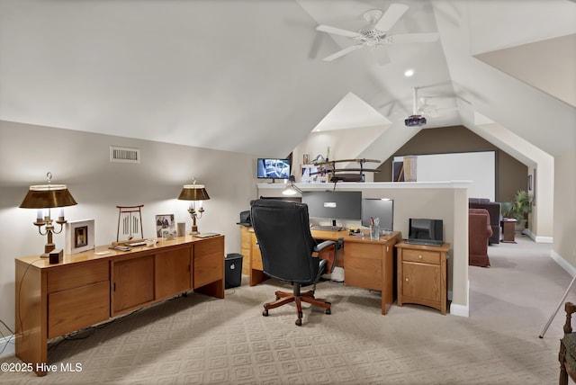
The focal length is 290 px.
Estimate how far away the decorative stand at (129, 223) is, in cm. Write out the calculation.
Opposite edges: (129, 205), (129, 240)
Physical span: about 36.8 cm
Span in the image = 240 - 205 = 35 px
Depth = focal length * physical span / span in the image = 290 * 36.8 / 35 = 304.9 cm
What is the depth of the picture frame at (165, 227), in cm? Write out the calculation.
Opposite edges: (165, 214), (165, 238)
Physical span: about 26.9 cm
Span in the image = 238 - 214 = 24 px
Depth = focal length * physical span / span in the image = 290 * 26.9 / 24 = 325.0 cm
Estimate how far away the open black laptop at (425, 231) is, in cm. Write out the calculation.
Opposite edges: (408, 231), (443, 231)
Physical span: about 36.8 cm
Span in the image = 443 - 408 = 35 px
Depth = focal length * physical span / span in the image = 290 * 36.8 / 35 = 304.9 cm
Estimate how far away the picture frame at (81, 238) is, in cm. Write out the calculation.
Opposite edges: (79, 220), (79, 252)
Physical span: about 27.4 cm
Span in the image = 252 - 220 = 32 px
Depth = focal length * physical span / span in the image = 290 * 27.4 / 32 = 248.3 cm
